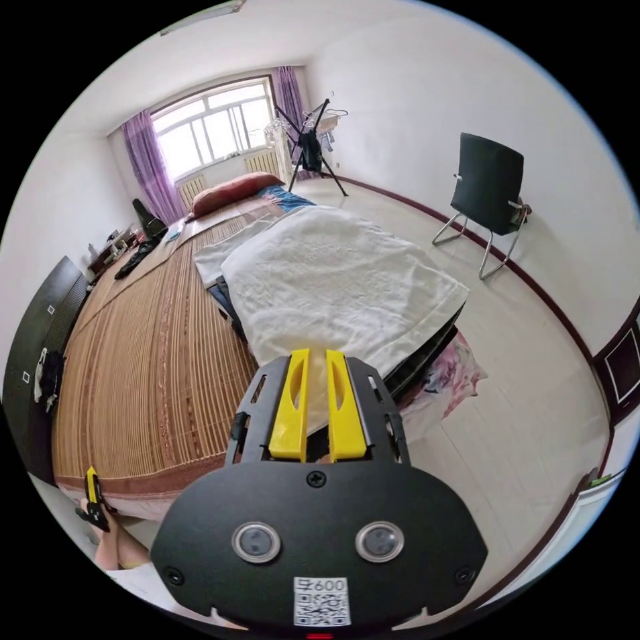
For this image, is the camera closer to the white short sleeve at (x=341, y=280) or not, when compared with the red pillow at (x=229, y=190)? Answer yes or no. Yes
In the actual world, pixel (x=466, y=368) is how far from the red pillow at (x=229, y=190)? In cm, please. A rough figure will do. 176 cm
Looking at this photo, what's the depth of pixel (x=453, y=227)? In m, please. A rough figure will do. 1.75 m
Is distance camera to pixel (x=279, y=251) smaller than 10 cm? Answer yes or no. No
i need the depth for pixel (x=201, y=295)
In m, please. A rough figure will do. 0.57 m
